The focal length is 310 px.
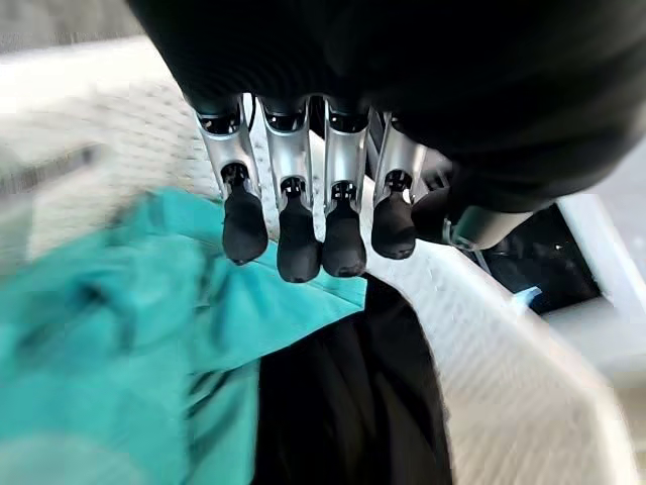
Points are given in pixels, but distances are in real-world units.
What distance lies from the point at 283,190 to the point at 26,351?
14.8cm

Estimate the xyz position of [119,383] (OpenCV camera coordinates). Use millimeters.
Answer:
(-107, 62, 162)

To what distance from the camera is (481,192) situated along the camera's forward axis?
0.232ft

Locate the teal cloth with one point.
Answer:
(111, 303)

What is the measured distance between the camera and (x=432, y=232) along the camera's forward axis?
102 mm

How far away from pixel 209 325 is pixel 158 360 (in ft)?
0.104

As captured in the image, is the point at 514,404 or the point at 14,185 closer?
the point at 14,185

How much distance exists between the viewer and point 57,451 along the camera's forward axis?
5.16 inches

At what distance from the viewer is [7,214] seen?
0.155 m

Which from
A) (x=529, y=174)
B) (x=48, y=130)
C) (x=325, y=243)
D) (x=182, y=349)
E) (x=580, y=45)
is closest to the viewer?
(x=580, y=45)

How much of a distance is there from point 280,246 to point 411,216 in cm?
4.8

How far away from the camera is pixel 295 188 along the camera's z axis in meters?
0.123

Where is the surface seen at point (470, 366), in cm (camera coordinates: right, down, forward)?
(10.9, 8.1, 24.4)

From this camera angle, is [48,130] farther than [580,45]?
Yes

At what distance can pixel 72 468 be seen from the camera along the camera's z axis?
0.131 m

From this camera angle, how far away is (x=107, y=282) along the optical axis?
179 millimetres

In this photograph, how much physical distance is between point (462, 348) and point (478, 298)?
4.8cm

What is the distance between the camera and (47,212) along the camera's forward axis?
0.566ft
